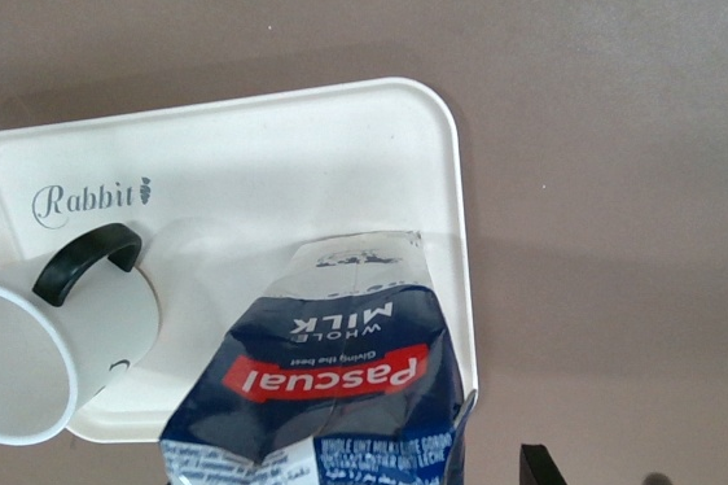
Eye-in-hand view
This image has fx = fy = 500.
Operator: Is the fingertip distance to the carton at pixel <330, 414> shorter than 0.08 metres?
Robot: yes
